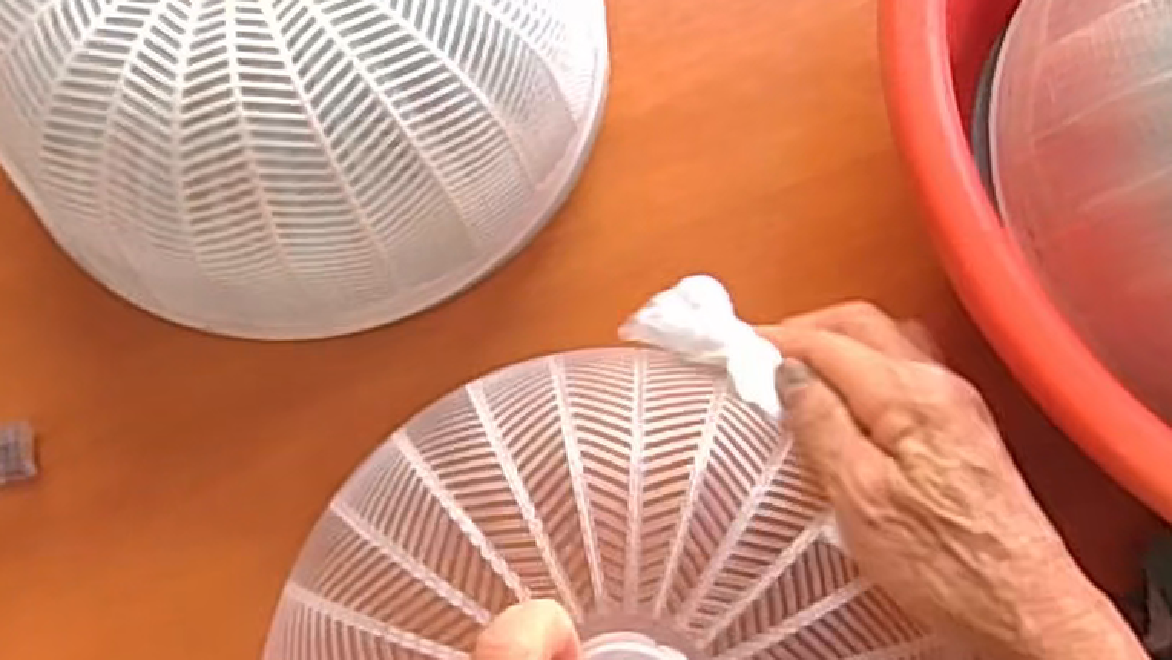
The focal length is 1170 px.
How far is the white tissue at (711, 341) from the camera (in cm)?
39.5
